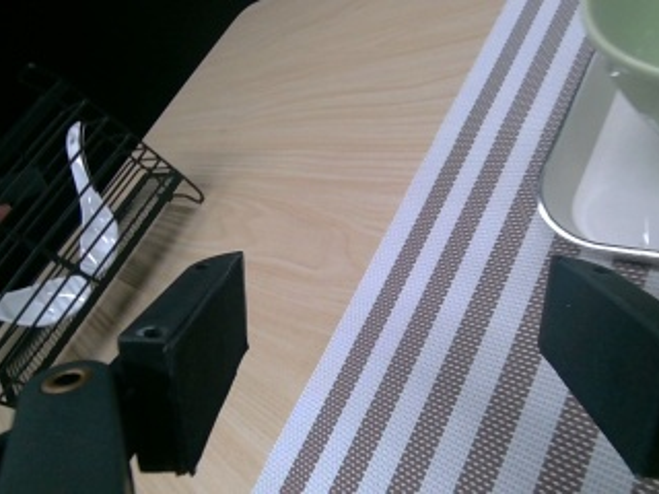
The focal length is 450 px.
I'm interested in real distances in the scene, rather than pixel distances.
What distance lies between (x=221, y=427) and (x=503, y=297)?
15.1cm

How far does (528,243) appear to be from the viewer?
174 mm

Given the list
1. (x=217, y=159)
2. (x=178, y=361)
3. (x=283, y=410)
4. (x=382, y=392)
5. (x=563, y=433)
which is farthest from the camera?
(x=217, y=159)

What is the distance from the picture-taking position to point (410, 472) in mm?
155

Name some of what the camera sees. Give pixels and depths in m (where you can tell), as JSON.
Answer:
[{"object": "placemat", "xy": [449, 340], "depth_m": 0.173}, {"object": "basket", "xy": [25, 256]}, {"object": "spoons", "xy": [85, 235], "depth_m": 0.356}]

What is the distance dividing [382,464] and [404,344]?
0.152 ft

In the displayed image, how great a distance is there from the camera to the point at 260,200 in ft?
1.071

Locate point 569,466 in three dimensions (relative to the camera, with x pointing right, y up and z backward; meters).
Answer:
(0.070, -0.064, -0.127)

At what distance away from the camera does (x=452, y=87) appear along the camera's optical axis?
0.260 metres

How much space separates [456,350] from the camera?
6.66 inches

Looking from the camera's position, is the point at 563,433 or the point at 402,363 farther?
the point at 402,363

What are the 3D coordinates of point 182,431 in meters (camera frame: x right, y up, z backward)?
(-0.022, -0.028, -0.069)

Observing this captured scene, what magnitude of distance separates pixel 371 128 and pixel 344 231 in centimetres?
8.1

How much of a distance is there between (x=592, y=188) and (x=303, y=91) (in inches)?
10.76

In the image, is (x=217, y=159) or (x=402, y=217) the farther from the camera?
(x=217, y=159)

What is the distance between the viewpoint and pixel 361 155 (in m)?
0.280

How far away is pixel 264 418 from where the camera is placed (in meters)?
0.212

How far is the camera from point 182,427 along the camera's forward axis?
69 millimetres
